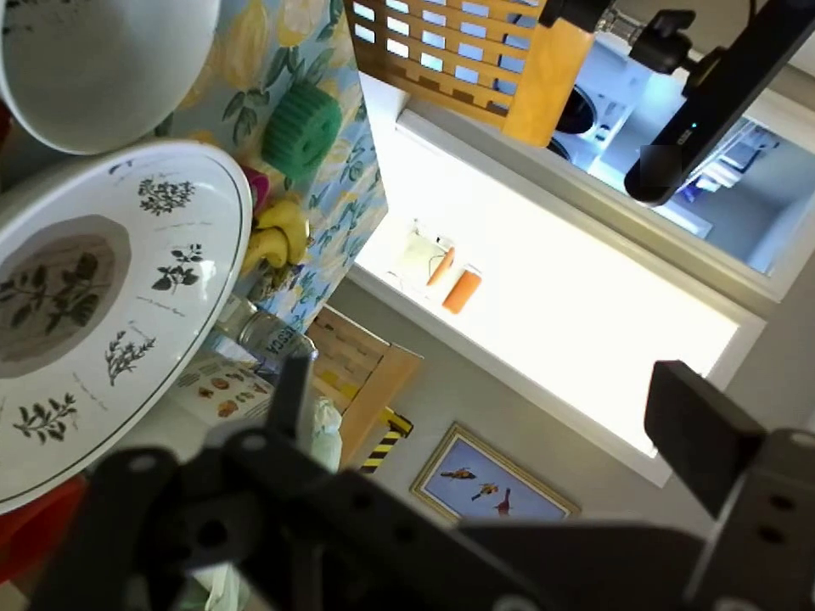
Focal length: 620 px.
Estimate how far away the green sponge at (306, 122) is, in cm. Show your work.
Physical size ≈ 9.2 cm
Edges: (277, 169), (325, 92)
Size in the image = √((325 − 277)² + (169 − 92)²) = 91 px
Distance from the camera = focal length × physical size ÷ size in the image = 620 × 9.2 ÷ 91 = 62.7 cm
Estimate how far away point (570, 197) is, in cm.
335.5
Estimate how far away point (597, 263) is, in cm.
333.8
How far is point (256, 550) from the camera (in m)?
0.12
